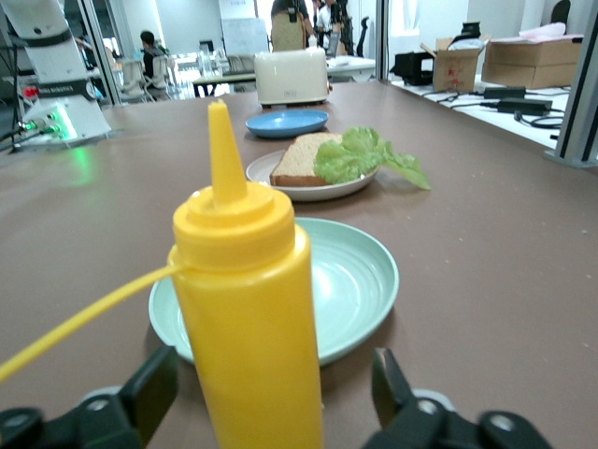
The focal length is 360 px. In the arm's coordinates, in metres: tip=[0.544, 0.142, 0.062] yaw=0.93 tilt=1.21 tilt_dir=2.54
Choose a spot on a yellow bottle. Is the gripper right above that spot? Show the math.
Yellow bottle: at (244, 290)
Going straight down, the gripper lands at: (277, 357)
Gap right in the image: about 0.001 m
Gap up in the image: about -0.036 m (as if seen from straight overhead; perspective puts the point's pixel above the landing spot)
Image right, in the arm's axes = (cos(yaw), sin(yaw)) = (cos(0.93), sin(0.93)) = (0.598, 0.802)
Image up, in the arm's axes = (-sin(yaw), cos(yaw)) = (-0.802, 0.598)
Move = gap right * image right + gap up * image up = 0.001 * (0.598, 0.802) + (-0.036) * (-0.802, 0.598) = (0.029, -0.021) m
Target = tip + move = (0.544, 0.142) + (0.029, -0.021) = (0.573, 0.121) m
Distance to move = sqrt(0.029^2 + (-0.021)^2) = 0.036 m
Lined up (within 0.02 m)? 0.036 >= 0.02, so no
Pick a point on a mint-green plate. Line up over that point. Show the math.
Mint-green plate: at (353, 268)
Going straight down, the gripper lands at: (277, 357)
Gap right in the image: about 0.054 m
Gap up in the image: about 0.153 m
Image right, in the arm's axes = (cos(yaw), sin(yaw)) = (cos(0.93), sin(0.93)) = (0.598, 0.802)
Image up, in the arm's axes = (-sin(yaw), cos(yaw)) = (-0.802, 0.598)
Move = gap right * image right + gap up * image up = 0.054 * (0.598, 0.802) + 0.153 * (-0.802, 0.598) = (-0.090, 0.135) m
Target = tip + move = (0.544, 0.142) + (-0.090, 0.135) = (0.454, 0.277) m
Distance to move = sqrt((-0.090)^2 + 0.135^2) = 0.162 m
Lined up already (within 0.02 m)? 0.162 >= 0.02, so no
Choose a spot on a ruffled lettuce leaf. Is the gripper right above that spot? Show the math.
Ruffled lettuce leaf: at (362, 152)
Going straight down, the gripper lands at: (277, 357)
Gap right in the image: about 0.102 m
Gap up in the image: about 0.402 m
Image right, in the arm's axes = (cos(yaw), sin(yaw)) = (cos(0.93), sin(0.93)) = (0.598, 0.802)
Image up, in the arm's axes = (-sin(yaw), cos(yaw)) = (-0.802, 0.598)
Move = gap right * image right + gap up * image up = 0.102 * (0.598, 0.802) + 0.402 * (-0.802, 0.598) = (-0.261, 0.322) m
Target = tip + move = (0.544, 0.142) + (-0.261, 0.322) = (0.283, 0.464) m
Distance to move = sqrt((-0.261)^2 + 0.322^2) = 0.414 m
Lined up (within 0.02 m)? 0.414 >= 0.02, so no
